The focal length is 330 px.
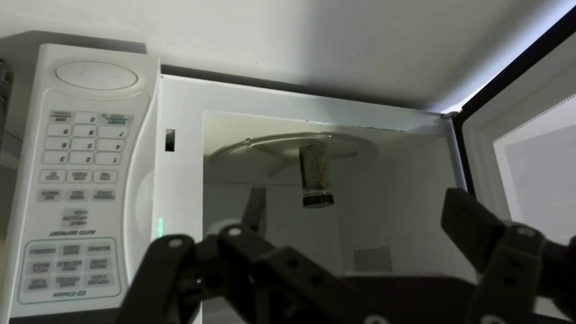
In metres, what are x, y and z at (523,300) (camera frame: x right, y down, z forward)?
(0.054, 0.032, 0.077)

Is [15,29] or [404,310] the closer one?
[404,310]

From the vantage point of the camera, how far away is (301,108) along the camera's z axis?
0.405 meters

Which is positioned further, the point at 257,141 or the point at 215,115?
the point at 257,141

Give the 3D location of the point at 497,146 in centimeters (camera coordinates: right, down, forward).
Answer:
(25.4, -2.0, 40.7)

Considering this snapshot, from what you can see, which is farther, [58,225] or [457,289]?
[58,225]

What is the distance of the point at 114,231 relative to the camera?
0.260 metres

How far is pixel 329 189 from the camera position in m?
0.470

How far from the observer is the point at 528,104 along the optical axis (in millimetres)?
349

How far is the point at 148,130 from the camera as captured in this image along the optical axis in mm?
293

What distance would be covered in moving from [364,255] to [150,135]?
50.5cm

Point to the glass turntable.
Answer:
[270, 146]

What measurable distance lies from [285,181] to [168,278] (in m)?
0.614

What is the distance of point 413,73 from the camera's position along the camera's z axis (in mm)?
400

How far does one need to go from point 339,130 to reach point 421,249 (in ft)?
0.816

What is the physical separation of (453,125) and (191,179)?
0.383m

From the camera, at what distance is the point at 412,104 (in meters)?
0.475

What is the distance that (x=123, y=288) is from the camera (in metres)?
0.251
